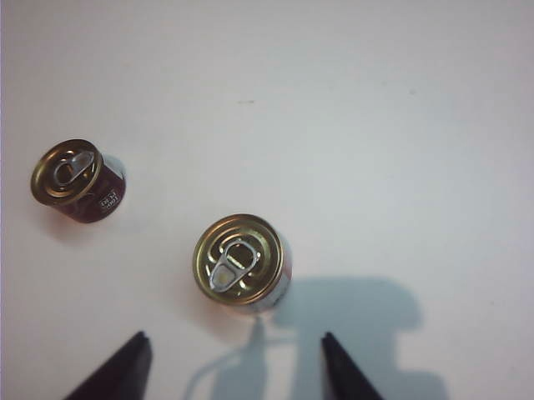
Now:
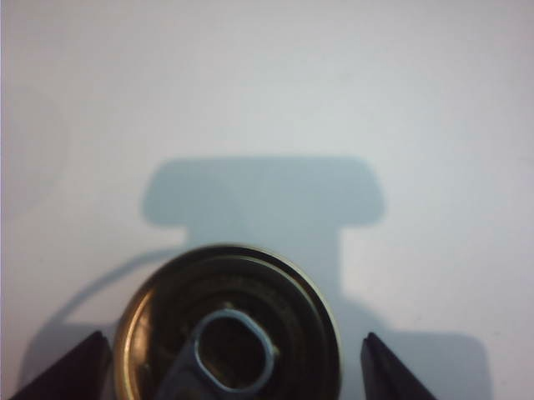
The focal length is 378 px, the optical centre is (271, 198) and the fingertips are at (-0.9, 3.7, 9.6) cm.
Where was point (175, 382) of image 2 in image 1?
[217, 270]
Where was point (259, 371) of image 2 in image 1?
[251, 262]
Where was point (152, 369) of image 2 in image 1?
[208, 269]
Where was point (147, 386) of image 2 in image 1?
[206, 275]
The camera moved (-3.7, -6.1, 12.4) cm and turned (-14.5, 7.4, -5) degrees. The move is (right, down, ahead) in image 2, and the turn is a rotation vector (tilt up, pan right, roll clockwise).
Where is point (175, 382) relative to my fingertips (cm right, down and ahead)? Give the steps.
In image 1: (217, 270)
Lens distortion: small
Corrected for the turn = (217, 270) rotated by (14.5, -7.4, 5) degrees = (165, 167)
Parallax in y = 167 − 382 = -215 px
Pixels from centre = 167 − 198 = -31 px
Depth = (focal length × move down − pixels from centre × move ahead) ÷ parallax = (378 × (-6.1) − (-31) × 12.4) ÷ (-215) = (-2305.8 − (-384.4)) ÷ (-215) = -1921.4 ÷ (-215) = 8.9 cm
Right of the camera = (x − centre x) × depth ÷ focal length = (175 − 271) × 8.9 ÷ 378 = -2.3 cm
Down from the camera = (y − centre y) × depth ÷ focal length = (382 − 198) × 8.9 ÷ 378 = 4.3 cm
From the fingertips = (right, down, depth) − fingertips = (-2.3, 4.3, 8.9) − (-0.9, 3.7, 9.6) = (-1.4, 0.6, -0.7) cm
Would the fingertips close on that exact spot? yes
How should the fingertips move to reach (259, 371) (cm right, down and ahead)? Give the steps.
In image 1: (251, 262)
Lens distortion: small
Corrected for the turn = (251, 262) rotated by (14.5, -7.4, 5) degrees = (200, 162)
Parallax in y = 162 − 371 = -209 px
Pixels from centre = 162 − 198 = -36 px
Depth = (focal length × move down − pixels from centre × move ahead) ÷ parallax = (378 × (-6.1) − (-36) × 12.4) ÷ (-209) = (-2305.8 − (-446.4)) ÷ (-209) = -1859.4 ÷ (-209) = 8.9 cm
Right of the camera = (x − centre x) × depth ÷ focal length = (259 − 271) × 8.9 ÷ 378 = -0.3 cm
Down from the camera = (y − centre y) × depth ÷ focal length = (371 − 198) × 8.9 ÷ 378 = 4.1 cm
From the fingertips = (right, down, depth) − fingertips = (-0.3, 4.1, 8.9) − (-0.9, 3.7, 9.6) = (0.6, 0.4, -0.7) cm
Would the fingertips close on that exact spot? yes
